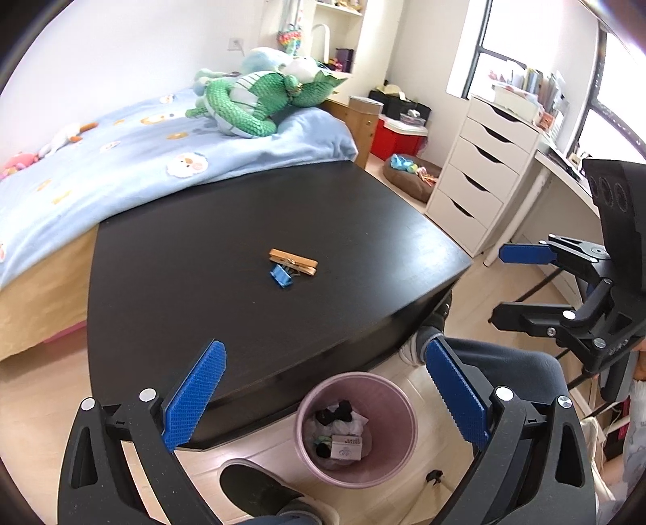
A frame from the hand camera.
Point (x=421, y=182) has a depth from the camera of 126.9cm.
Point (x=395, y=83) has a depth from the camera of 145.9cm.
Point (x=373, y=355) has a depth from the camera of 54.9cm.
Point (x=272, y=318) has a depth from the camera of 26.5cm.
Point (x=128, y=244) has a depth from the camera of 29.8cm.
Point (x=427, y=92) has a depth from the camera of 132.8cm.
